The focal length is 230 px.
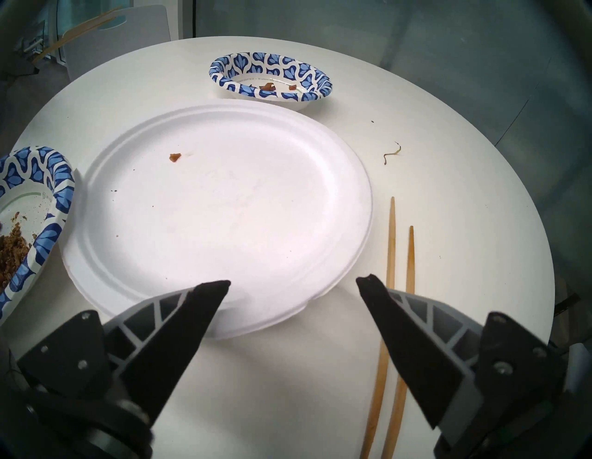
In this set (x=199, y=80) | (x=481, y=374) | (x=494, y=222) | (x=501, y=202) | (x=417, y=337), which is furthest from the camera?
(x=199, y=80)

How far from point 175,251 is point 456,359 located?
0.542ft

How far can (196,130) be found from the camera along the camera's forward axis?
0.238 m

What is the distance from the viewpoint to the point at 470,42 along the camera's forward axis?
490 millimetres

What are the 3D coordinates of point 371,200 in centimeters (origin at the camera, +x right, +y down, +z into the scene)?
(6.7, -2.0, 18.9)

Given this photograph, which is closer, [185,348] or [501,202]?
[185,348]

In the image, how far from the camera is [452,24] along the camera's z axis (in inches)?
19.20

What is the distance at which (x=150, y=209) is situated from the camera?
0.172 m

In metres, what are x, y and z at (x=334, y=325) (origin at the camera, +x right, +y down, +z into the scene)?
(0.029, 0.071, 0.154)

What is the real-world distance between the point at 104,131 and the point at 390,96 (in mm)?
526

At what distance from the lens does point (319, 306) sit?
16.0cm

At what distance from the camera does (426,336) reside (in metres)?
0.064

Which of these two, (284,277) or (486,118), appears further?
(486,118)

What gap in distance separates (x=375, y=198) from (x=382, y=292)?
0.172 metres

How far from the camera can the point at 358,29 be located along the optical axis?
0.655m

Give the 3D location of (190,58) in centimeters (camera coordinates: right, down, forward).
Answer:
(-20.9, -33.6, 40.8)

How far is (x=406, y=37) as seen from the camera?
59.4 centimetres

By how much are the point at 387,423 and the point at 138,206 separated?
23.9 centimetres

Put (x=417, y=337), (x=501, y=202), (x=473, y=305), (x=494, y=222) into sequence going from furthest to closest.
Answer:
1. (x=501, y=202)
2. (x=494, y=222)
3. (x=473, y=305)
4. (x=417, y=337)

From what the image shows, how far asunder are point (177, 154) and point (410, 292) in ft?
0.817

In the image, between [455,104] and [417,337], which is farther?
[455,104]

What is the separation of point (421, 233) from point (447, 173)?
0.154 meters

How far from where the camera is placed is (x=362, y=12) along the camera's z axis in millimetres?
607
